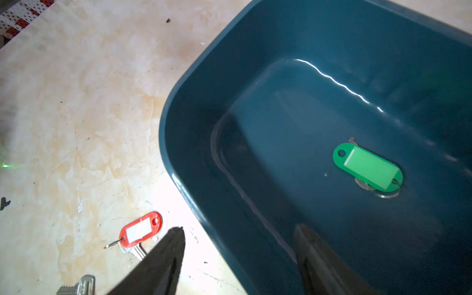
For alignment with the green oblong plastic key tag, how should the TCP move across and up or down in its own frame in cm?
9.9 cm to the right; 1.6 cm up
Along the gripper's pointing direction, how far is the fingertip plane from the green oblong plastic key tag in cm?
5.1 cm
